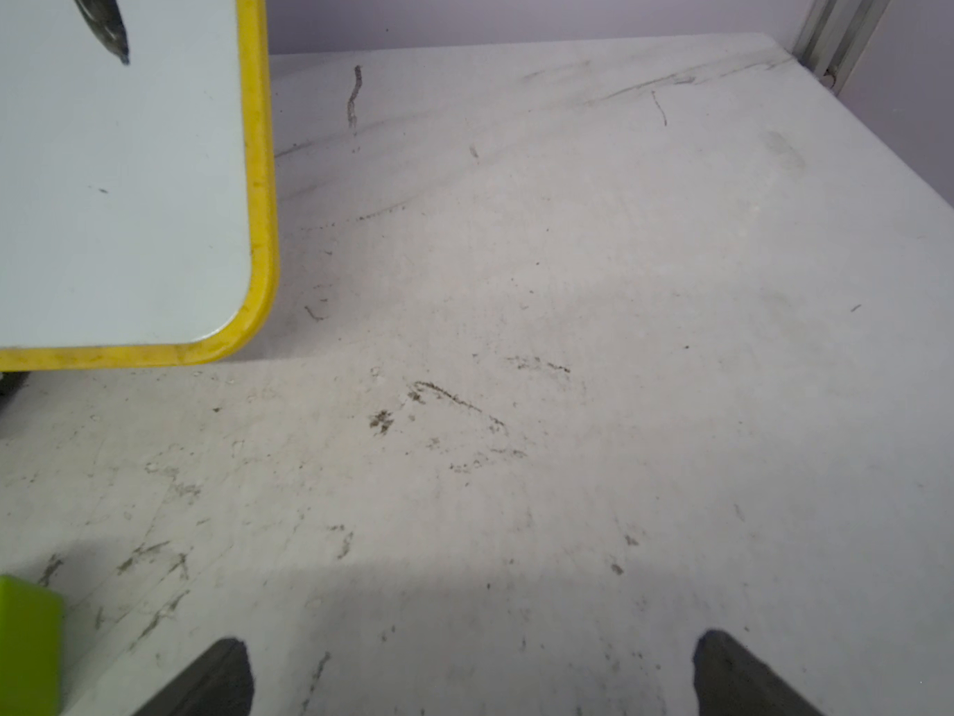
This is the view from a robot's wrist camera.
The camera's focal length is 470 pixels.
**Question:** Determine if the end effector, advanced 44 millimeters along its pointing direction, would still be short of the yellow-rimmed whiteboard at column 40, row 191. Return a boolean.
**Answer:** true

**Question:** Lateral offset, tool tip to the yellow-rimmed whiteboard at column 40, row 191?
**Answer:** Probably 11.5 centimeters to the left.

